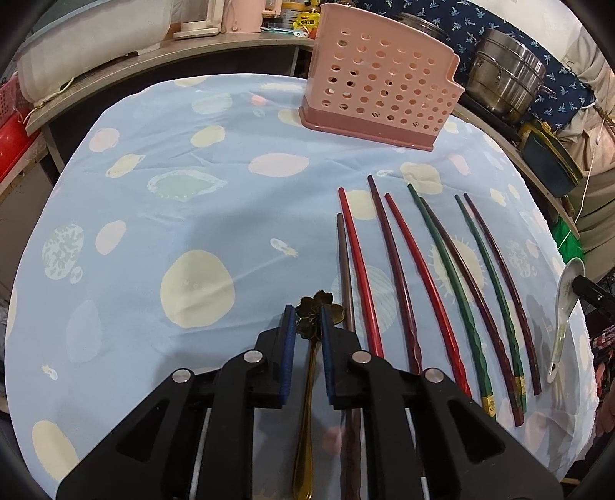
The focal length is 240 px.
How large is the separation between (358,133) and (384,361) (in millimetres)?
244

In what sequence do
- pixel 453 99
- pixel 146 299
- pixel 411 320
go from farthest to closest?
pixel 453 99 > pixel 411 320 > pixel 146 299

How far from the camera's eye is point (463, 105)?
22.52 inches

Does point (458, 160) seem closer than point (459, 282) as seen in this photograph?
No

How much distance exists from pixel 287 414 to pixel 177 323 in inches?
2.96

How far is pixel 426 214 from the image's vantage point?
0.192 m

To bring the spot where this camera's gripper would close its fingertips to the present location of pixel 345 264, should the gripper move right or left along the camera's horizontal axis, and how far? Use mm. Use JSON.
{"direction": "right", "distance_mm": 24}

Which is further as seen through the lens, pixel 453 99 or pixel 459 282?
pixel 453 99

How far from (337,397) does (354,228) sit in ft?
0.403

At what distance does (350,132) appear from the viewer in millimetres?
241

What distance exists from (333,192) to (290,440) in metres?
0.173

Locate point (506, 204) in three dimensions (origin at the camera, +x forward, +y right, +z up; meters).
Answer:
(0.244, 0.282, 0.064)

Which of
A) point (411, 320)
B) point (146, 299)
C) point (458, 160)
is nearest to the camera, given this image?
point (146, 299)

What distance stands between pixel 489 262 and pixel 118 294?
30.0cm

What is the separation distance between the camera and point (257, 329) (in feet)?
0.391

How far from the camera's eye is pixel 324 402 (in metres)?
0.103

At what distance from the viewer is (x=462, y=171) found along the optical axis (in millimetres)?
256

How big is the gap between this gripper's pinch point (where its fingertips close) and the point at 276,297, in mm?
19

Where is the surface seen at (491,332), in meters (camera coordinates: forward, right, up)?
(0.140, 0.148, -0.066)

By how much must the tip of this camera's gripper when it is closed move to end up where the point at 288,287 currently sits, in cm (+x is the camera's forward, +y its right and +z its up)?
(0.5, -1.1, 1.3)

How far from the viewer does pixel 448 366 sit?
12.2cm

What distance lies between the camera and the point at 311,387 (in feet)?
0.351

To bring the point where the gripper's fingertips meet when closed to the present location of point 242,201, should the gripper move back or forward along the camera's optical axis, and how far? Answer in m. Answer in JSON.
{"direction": "forward", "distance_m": 0.031}

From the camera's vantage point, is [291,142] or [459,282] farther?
[291,142]

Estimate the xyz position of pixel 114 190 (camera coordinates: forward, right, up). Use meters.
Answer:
(0.149, -0.167, 0.051)

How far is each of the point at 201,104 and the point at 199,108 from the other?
10 mm

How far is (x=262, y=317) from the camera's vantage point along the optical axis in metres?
0.123
